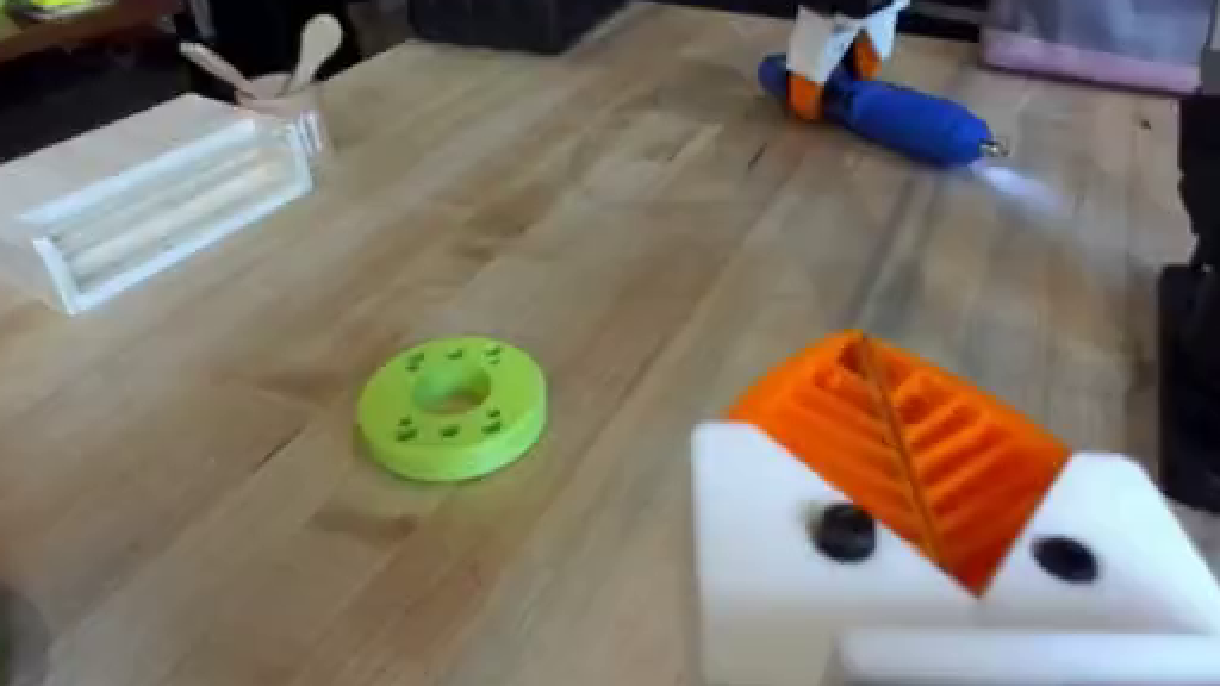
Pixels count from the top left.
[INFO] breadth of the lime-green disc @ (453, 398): 0.088 m
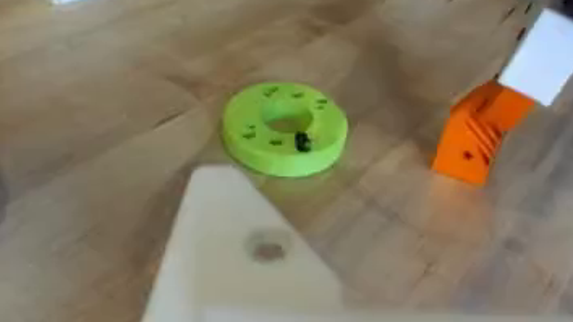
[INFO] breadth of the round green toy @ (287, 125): 0.085 m
